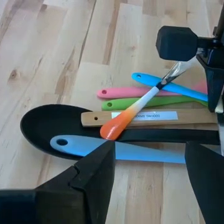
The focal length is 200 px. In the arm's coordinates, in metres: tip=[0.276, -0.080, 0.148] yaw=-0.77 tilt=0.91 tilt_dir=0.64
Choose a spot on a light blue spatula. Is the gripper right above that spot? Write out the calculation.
Light blue spatula: at (125, 151)
Where the gripper would land: (116, 195)
Gap right in the image: about 0.007 m
Gap up in the image: about 0.047 m
Image right, in the arm's axes = (cos(yaw), sin(yaw)) = (cos(-0.77), sin(-0.77)) = (0.718, -0.696)
Image up, in the arm's axes = (-sin(yaw), cos(yaw)) = (0.696, 0.718)
Move = gap right * image right + gap up * image up = 0.007 * (0.718, -0.696) + 0.047 * (0.696, 0.718) = (0.038, 0.029) m
Target = tip + move = (0.276, -0.080) + (0.038, 0.029) = (0.314, -0.051) m
Distance to move = sqrt(0.038^2 + 0.029^2) = 0.048 m
Lined up (within 0.02 m)? 0.048 >= 0.02, so no
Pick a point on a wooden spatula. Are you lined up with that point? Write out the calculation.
Wooden spatula: at (182, 117)
Where the gripper would land: (116, 195)
Gap right in the image: about 0.085 m
Gap up in the image: about 0.102 m
Image right, in the arm's axes = (cos(yaw), sin(yaw)) = (cos(-0.77), sin(-0.77)) = (0.718, -0.696)
Image up, in the arm's axes = (-sin(yaw), cos(yaw)) = (0.696, 0.718)
Move = gap right * image right + gap up * image up = 0.085 * (0.718, -0.696) + 0.102 * (0.696, 0.718) = (0.132, 0.014) m
Target = tip + move = (0.276, -0.080) + (0.132, 0.014) = (0.408, -0.066) m
Distance to move = sqrt(0.132^2 + 0.014^2) = 0.133 m
Lined up (within 0.02 m)? 0.133 >= 0.02, so no
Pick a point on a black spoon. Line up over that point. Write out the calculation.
Black spoon: at (44, 124)
Where the gripper would land: (116, 195)
Gap right in the image: about -0.090 m
Gap up in the image: about 0.069 m
Image right, in the arm's axes = (cos(yaw), sin(yaw)) = (cos(-0.77), sin(-0.77)) = (0.718, -0.696)
Image up, in the arm's axes = (-sin(yaw), cos(yaw)) = (0.696, 0.718)
Move = gap right * image right + gap up * image up = -0.090 * (0.718, -0.696) + 0.069 * (0.696, 0.718) = (-0.017, 0.112) m
Target = tip + move = (0.276, -0.080) + (-0.017, 0.112) = (0.259, 0.032) m
Distance to move = sqrt((-0.017)^2 + 0.112^2) = 0.113 m
Lined up before moving (within 0.02 m)? 0.113 >= 0.02, so no
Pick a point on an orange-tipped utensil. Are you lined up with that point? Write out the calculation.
Orange-tipped utensil: at (131, 115)
Where the gripper would land: (116, 195)
Gap right in the image: about 0.013 m
Gap up in the image: about 0.095 m
Image right, in the arm's axes = (cos(yaw), sin(yaw)) = (cos(-0.77), sin(-0.77)) = (0.718, -0.696)
Image up, in the arm's axes = (-sin(yaw), cos(yaw)) = (0.696, 0.718)
Move = gap right * image right + gap up * image up = 0.013 * (0.718, -0.696) + 0.095 * (0.696, 0.718) = (0.075, 0.059) m
Target = tip + move = (0.276, -0.080) + (0.075, 0.059) = (0.351, -0.021) m
Distance to move = sqrt(0.075^2 + 0.059^2) = 0.095 m
Lined up (within 0.02 m)? 0.095 >= 0.02, so no
